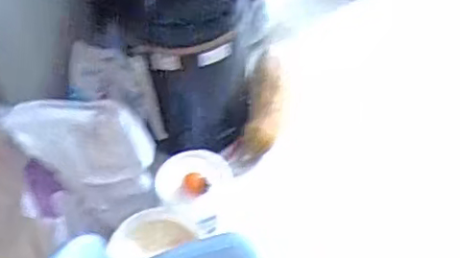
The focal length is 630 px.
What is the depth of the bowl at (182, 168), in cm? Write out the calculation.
Edges: (154, 177), (233, 177)
True span ≈ 17.8 cm
Span in the image = 233 - 154 = 79 px
Distance from the camera = focal length * true span / span in the image = 630 * 17.8 / 79 = 141.9 cm
